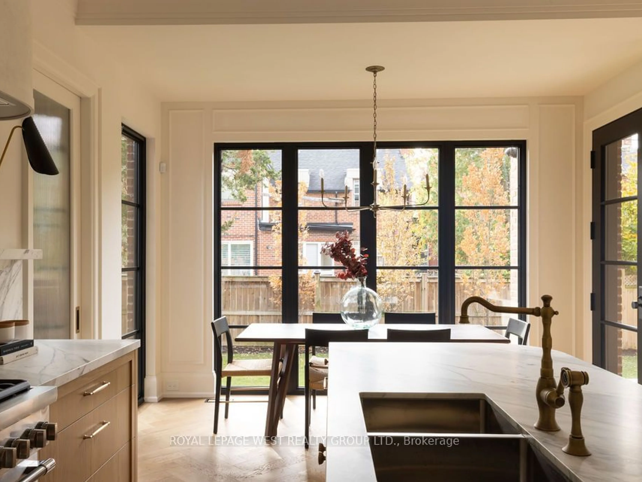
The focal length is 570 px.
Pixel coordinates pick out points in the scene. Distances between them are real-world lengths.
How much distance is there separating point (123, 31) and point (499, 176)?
3.25m

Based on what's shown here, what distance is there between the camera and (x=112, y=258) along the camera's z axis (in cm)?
373

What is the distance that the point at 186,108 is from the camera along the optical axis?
16.3ft

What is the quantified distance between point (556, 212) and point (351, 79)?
2.07 m

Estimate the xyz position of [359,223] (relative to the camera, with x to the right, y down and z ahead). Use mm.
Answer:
(336, -151, 5056)

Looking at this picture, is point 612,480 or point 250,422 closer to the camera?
point 612,480

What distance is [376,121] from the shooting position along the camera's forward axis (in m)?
4.92

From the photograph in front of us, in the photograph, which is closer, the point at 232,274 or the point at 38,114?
the point at 38,114

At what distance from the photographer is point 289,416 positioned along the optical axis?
4.33 m

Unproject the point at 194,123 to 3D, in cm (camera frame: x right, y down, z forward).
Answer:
(-110, -102, 497)

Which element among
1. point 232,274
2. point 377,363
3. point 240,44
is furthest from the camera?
point 232,274

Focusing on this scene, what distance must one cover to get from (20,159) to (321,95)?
2.68m

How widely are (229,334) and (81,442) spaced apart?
2.46 m

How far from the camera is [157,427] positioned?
4067mm

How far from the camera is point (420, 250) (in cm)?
500

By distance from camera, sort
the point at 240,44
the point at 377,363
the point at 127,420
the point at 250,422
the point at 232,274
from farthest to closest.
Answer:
the point at 232,274 > the point at 250,422 > the point at 240,44 > the point at 127,420 > the point at 377,363

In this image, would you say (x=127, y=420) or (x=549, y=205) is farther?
(x=549, y=205)

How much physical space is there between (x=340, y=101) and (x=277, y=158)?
2.42ft

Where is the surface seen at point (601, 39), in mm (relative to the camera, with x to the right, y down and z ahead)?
(1704, -1224, 3503)

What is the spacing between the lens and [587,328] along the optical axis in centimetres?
473

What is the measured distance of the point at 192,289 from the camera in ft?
16.2

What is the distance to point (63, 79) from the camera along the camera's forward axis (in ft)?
10.0

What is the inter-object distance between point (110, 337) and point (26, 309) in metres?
1.06
